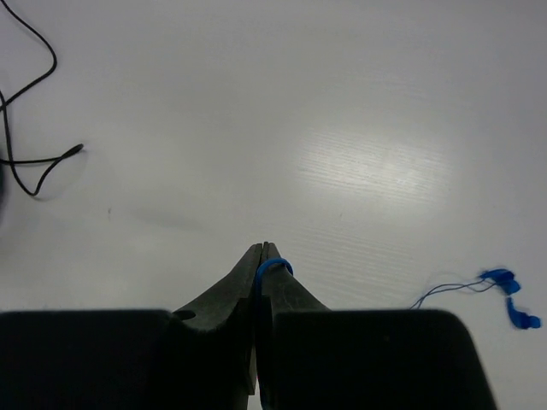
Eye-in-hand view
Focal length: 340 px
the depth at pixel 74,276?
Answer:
0.361m.
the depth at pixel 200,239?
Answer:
0.356m.
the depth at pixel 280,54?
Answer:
0.372m.
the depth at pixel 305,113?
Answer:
0.363m.
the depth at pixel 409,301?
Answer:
0.337m.
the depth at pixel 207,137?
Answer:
0.367m.
